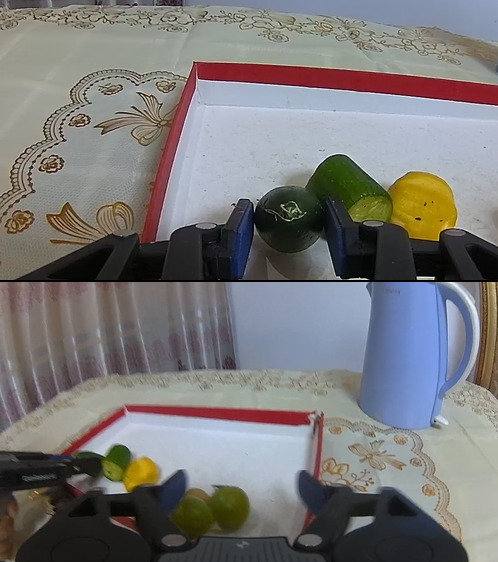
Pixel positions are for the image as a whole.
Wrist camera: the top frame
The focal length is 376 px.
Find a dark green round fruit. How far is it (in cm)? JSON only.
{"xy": [289, 226], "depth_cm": 14.0}
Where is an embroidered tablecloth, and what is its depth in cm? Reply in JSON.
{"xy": [17, 96], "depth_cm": 26.1}
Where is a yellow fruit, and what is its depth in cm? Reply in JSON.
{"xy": [425, 211], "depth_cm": 18.1}
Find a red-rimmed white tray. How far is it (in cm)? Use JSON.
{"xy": [392, 78], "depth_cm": 29.5}
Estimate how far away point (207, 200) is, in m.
0.20
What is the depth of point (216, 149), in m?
0.24
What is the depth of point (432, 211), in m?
0.18
